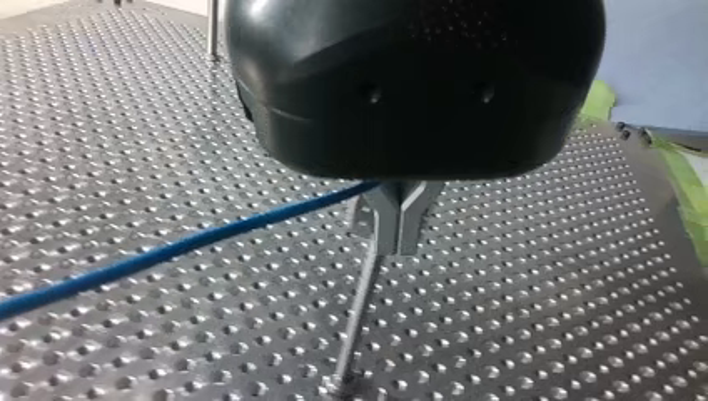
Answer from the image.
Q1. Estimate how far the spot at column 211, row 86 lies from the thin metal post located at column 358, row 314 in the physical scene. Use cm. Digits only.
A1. 41

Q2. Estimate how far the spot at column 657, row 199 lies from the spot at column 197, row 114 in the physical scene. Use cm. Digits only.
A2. 48

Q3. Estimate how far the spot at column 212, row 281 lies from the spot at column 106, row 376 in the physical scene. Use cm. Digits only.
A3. 9

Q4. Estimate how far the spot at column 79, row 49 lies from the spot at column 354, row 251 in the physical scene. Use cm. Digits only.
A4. 43

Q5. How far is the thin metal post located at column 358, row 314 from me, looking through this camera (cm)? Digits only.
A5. 24

